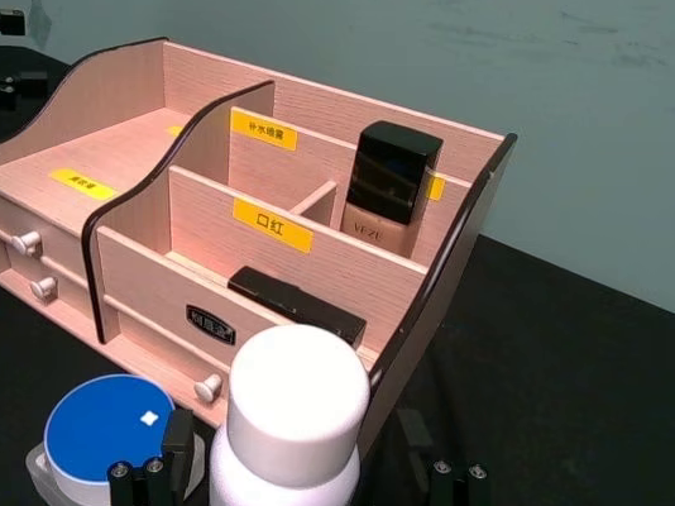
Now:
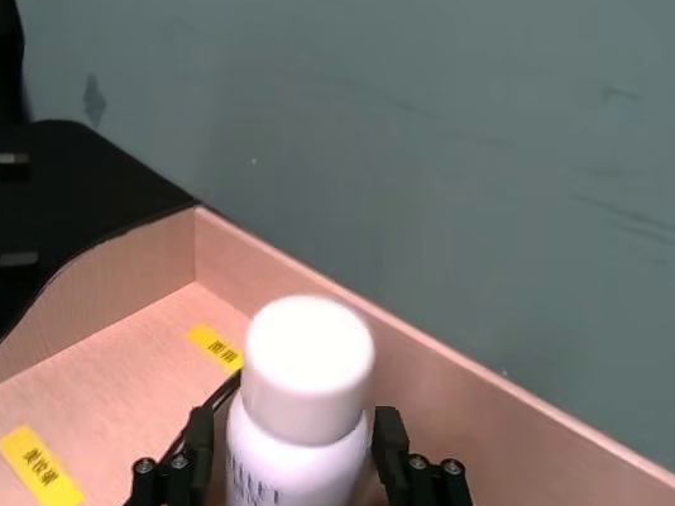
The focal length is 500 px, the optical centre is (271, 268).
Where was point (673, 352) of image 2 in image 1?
[497, 127]
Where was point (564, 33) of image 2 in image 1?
out of view
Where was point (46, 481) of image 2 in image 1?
[89, 187]
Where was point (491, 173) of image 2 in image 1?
[374, 20]
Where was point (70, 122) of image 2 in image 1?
[16, 46]
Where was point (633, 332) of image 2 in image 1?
[474, 119]
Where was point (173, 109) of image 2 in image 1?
[119, 17]
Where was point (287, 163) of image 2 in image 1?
[223, 46]
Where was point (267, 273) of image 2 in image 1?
[220, 77]
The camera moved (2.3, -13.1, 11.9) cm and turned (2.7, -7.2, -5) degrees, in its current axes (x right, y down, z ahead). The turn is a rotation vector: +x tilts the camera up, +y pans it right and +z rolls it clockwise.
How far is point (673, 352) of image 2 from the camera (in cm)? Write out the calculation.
In image 1: (497, 127)
Lens distortion: small
Corrected for the turn = (497, 127) rotated by (-2.7, 7.2, 5) degrees = (586, 167)
Disparity in y = 167 - 352 = -185 px
Pixels from centre = 167 - 268 = -101 px
Depth = (focal length * move down - pixels from centre * move ahead) / disparity = (500 * (-13.1) - (-101) * 11.9) / (-185) = (-6550 - (-1201.9)) / (-185) = -5348.1 / (-185) = 28.9 cm
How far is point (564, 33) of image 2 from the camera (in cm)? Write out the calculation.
In image 1: out of view, so can't triangulate
Depth by eye: about 27.1 cm
